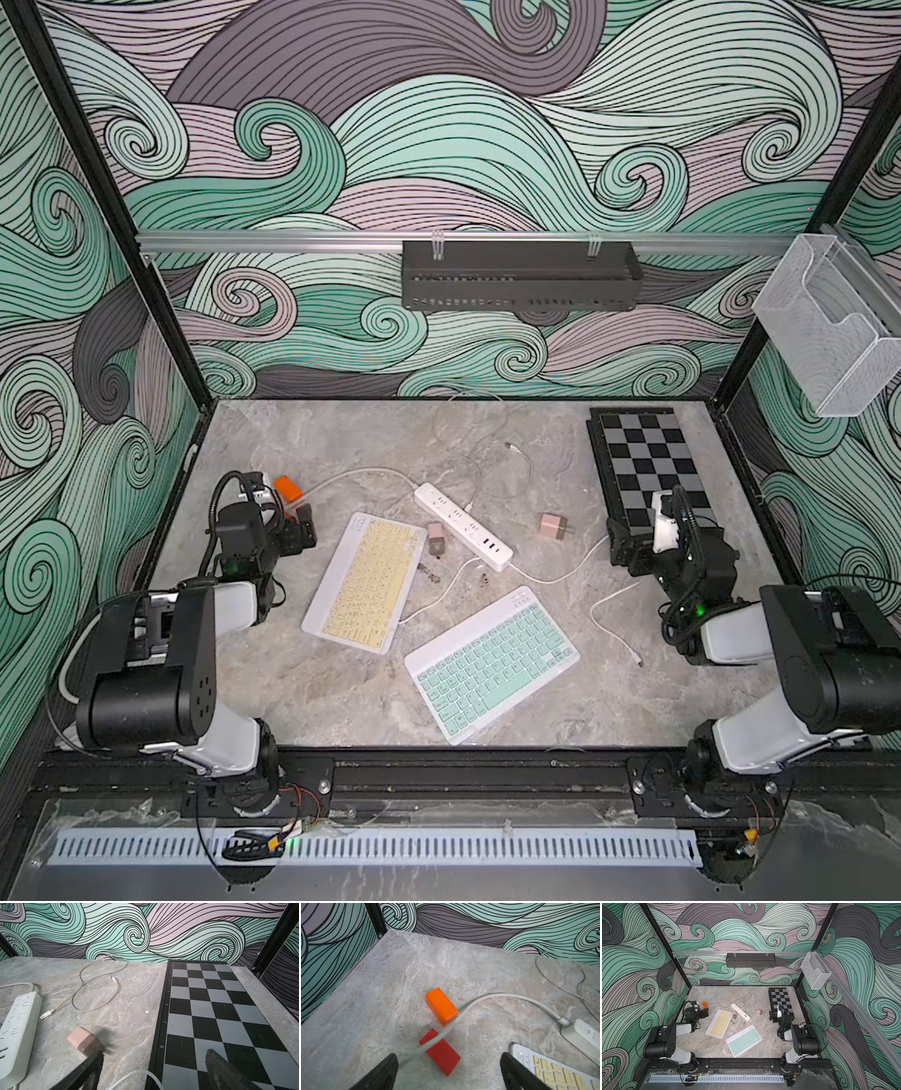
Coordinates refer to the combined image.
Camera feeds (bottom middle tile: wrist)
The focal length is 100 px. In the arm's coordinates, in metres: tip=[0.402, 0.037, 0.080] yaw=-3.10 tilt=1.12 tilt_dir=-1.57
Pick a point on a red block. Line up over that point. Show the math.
Red block: pixel (443, 1062)
Going straight down, the gripper lands at: (444, 1066)
Offset right in the picture: about -0.002 m
Offset up in the picture: about 0.004 m
Picture right, in the arm's axes = (cos(yaw), sin(yaw)) = (cos(-3.10), sin(-3.10)) = (-0.999, -0.042)
Picture up, in the arm's axes = (-sin(yaw), cos(yaw)) = (0.042, -0.999)
Move = offset right * picture right + offset up * picture up = -0.002 * (-0.999, -0.042) + 0.004 * (0.042, -0.999) = (0.002, -0.004) m
Goal = tip + move = (0.402, 0.037) + (0.002, -0.004) = (0.404, 0.033) m
Distance to move = sqrt(0.002^2 + (-0.004)^2) = 0.004 m
Lined up before the move (within 0.02 m)? 0.004 < 0.02, so yes
